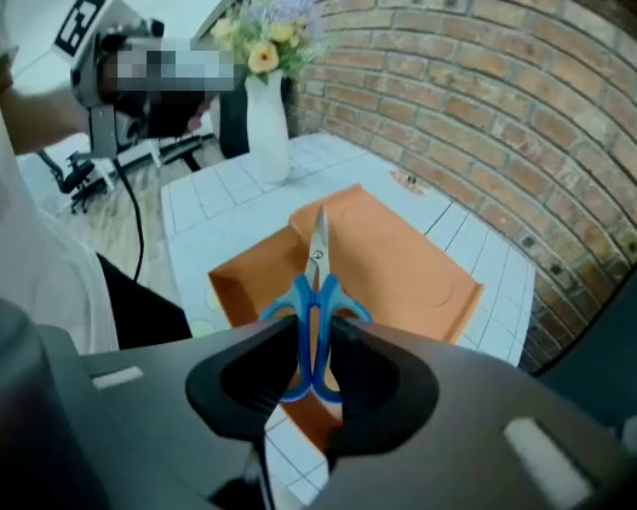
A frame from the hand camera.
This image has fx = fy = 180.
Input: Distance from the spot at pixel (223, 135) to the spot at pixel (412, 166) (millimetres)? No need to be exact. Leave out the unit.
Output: 971
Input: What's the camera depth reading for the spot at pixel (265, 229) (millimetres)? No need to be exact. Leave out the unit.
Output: 326
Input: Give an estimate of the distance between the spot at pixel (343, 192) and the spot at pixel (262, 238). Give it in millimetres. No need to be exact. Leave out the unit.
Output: 161
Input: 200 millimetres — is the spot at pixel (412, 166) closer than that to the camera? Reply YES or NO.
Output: NO
